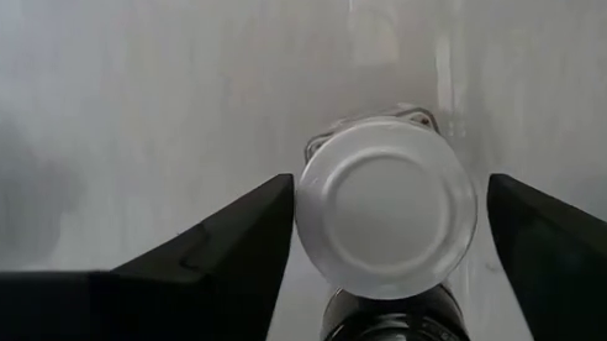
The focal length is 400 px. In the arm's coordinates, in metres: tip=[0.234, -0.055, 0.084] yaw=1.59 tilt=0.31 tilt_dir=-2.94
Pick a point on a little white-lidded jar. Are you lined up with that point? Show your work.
Little white-lidded jar: pixel (386, 205)
Going straight down, the gripper lands at: (396, 194)
Offset right in the image ~ -0.003 m
Offset up in the image ~ 0.000 m
Image right, in the arm's axes = (cos(yaw), sin(yaw)) = (cos(1.59), sin(1.59)) = (-0.019, 1.000)
Image up, in the arm's axes = (-sin(yaw), cos(yaw)) = (-1.000, -0.019)
Move = offset right * image right + offset up * image up = -0.003 * (-0.019, 1.000) + 0.000 * (-1.000, -0.019) = (0.000, -0.003) m
New position = tip + move = (0.234, -0.055) + (0.000, -0.003) = (0.234, -0.058) m
Distance to move = sqrt(0.000**2 + (-0.003)**2) = 0.003 m
Lined up (within 0.02 m)? 0.003 < 0.02, so yes
